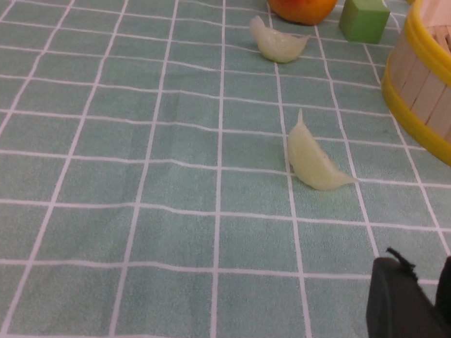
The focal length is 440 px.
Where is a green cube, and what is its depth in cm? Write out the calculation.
Pixel: (364, 17)
Endpoints: (339, 21), (387, 21)
Size in the image = 387 - 339 = 48 px
True size ≈ 4.8 cm
Distance = focal length * true size / size in the image = 440 * 4.8 / 48 = 44.0 cm
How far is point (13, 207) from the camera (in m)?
0.248
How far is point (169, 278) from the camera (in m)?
0.231
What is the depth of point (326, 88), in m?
0.378
